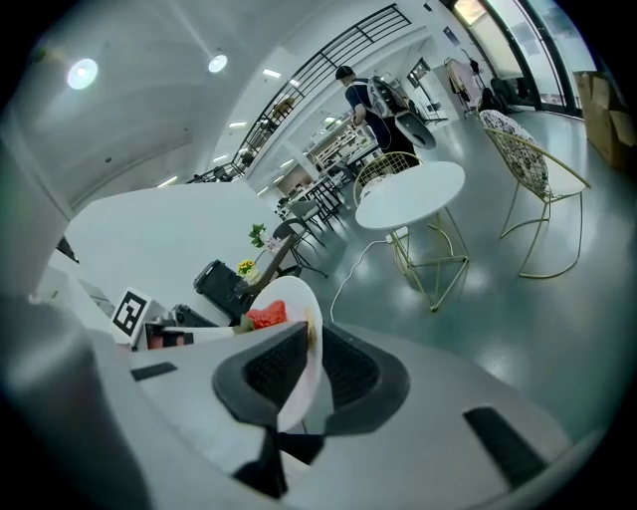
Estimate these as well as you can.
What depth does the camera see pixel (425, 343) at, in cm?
~63.6 cm
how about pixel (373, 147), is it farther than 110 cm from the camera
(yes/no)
Yes
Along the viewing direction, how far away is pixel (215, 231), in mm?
~2679 mm
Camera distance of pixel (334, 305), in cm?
~132.1 cm
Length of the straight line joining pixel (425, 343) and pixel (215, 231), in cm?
~346.3 cm
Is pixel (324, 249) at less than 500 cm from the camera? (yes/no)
Yes
